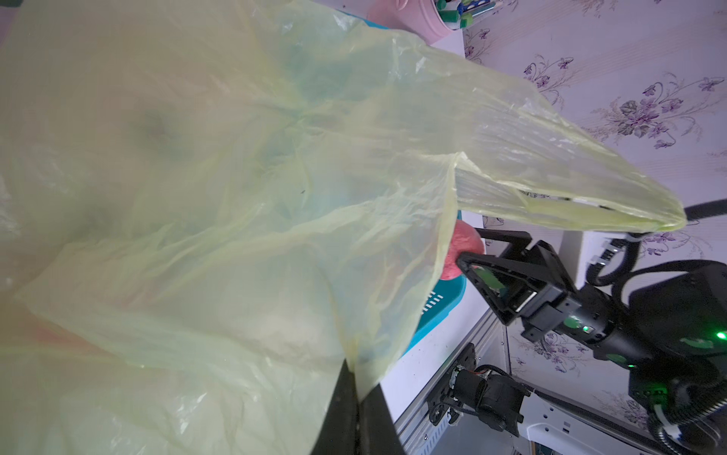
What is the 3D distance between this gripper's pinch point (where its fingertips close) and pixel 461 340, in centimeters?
62.8

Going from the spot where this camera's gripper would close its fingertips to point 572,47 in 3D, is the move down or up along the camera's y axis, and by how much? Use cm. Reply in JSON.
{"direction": "up", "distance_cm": 39.7}

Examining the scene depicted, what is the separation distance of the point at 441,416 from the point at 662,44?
2.577 feet

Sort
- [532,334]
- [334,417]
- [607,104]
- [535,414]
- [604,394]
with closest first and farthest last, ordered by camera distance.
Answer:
[334,417], [532,334], [535,414], [607,104], [604,394]

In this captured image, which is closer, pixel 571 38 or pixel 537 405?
pixel 537 405

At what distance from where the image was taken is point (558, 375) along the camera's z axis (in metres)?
0.74

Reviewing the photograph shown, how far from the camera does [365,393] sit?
75 millimetres

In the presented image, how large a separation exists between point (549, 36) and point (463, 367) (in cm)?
71.8

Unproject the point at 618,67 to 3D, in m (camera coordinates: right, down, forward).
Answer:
(0.506, -0.287, 0.497)

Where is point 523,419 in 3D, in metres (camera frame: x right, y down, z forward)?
(0.303, 0.337, 0.469)

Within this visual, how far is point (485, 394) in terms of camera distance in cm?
52.4

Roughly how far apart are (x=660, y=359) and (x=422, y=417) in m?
0.42

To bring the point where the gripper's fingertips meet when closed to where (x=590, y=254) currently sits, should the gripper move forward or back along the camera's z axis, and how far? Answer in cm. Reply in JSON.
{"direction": "forward", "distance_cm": 12.9}

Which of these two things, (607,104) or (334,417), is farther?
(607,104)

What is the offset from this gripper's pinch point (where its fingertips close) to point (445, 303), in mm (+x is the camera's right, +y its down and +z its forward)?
(131, 61, 291)

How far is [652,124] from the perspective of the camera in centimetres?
48.8

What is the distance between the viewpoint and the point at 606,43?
1.635 feet

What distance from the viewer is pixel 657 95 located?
1.552 feet

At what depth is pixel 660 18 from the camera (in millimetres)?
445

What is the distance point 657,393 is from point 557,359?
61.3 cm

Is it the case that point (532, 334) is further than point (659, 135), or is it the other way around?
point (659, 135)

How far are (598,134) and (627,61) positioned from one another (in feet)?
0.41

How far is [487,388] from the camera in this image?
0.53 m

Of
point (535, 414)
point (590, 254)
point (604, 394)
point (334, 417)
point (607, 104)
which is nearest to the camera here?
point (334, 417)

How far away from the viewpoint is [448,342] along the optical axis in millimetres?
592

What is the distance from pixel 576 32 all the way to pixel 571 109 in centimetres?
13.9

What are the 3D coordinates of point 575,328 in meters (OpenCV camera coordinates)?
(0.205, 0.092, 0.241)
